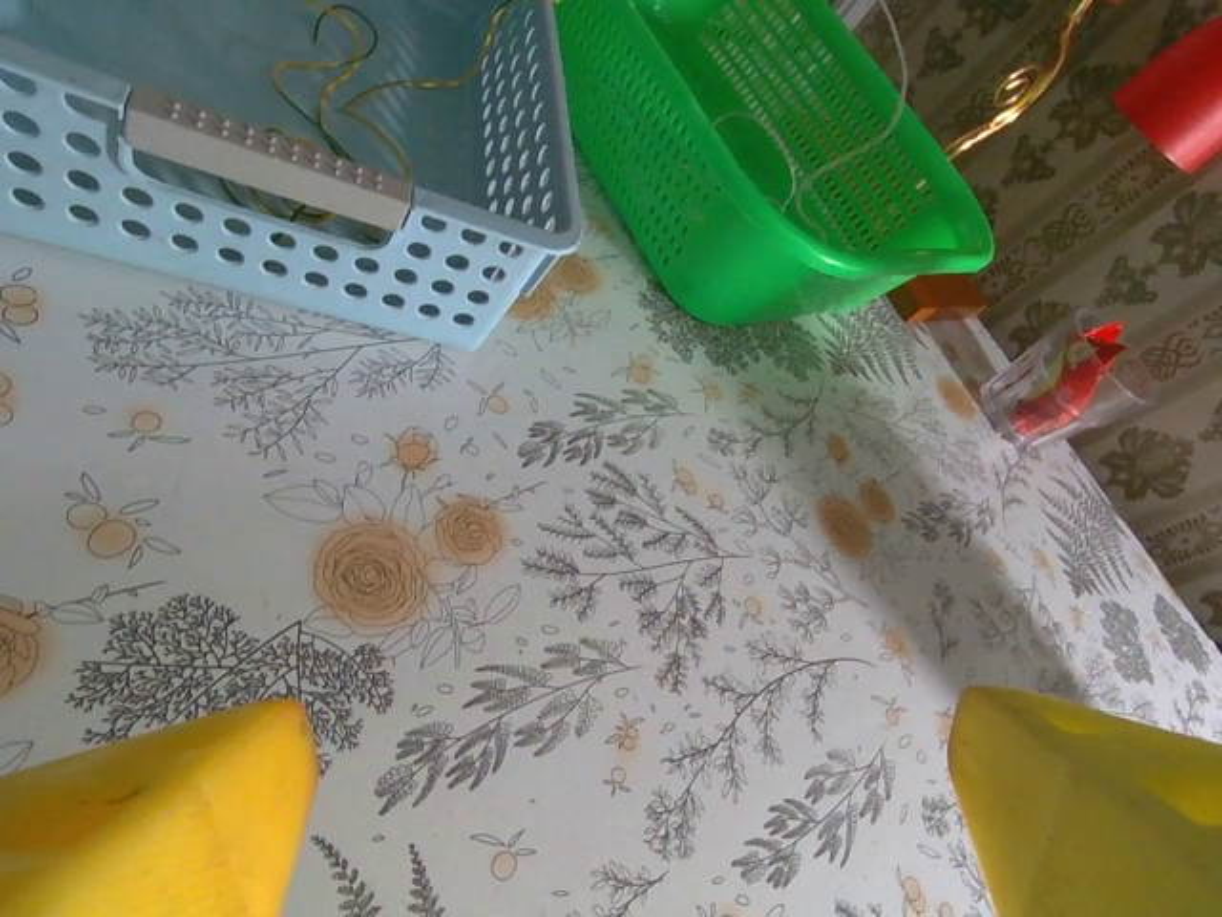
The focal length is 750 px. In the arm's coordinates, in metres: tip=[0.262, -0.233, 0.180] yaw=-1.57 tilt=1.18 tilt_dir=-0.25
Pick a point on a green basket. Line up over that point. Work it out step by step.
Green basket: pixel (663, 75)
Spot straight below the gripper: (330, 894)
Offset right in the picture ~ 0.057 m
Offset up in the picture ~ 0.337 m
Picture right, in the arm's axes = (cos(yaw), sin(yaw)) = (cos(-1.57), sin(-1.57)) = (0.001, -1.000)
Picture up, in the arm's axes = (-sin(yaw), cos(yaw)) = (1.000, 0.001)
Move = offset right * picture right + offset up * picture up = 0.057 * (0.001, -1.000) + 0.337 * (1.000, 0.001) = (0.337, -0.057) m
Goal = tip + move = (0.262, -0.233) + (0.337, -0.057) = (0.599, -0.290) m
Distance to move = sqrt(0.337**2 + (-0.057)**2) = 0.342 m
Lined up already (within 0.02 m)? 0.342 >= 0.02, so no
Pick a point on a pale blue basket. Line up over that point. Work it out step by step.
Pale blue basket: pixel (83, 161)
Spot straight below the gripper: (330, 894)
Offset right in the picture ~ -0.128 m
Offset up in the picture ~ 0.178 m
Picture right, in the arm's axes = (cos(yaw), sin(yaw)) = (cos(-1.57), sin(-1.57)) = (0.001, -1.000)
Picture up, in the arm's axes = (-sin(yaw), cos(yaw)) = (1.000, 0.001)
Move = offset right * picture right + offset up * picture up = -0.128 * (0.001, -1.000) + 0.178 * (1.000, 0.001) = (0.178, 0.128) m
Goal = tip + move = (0.262, -0.233) + (0.178, 0.128) = (0.440, -0.105) m
Distance to move = sqrt(0.178**2 + 0.128**2) = 0.219 m
Lined up already (within 0.02 m)? 0.219 >= 0.02, so no
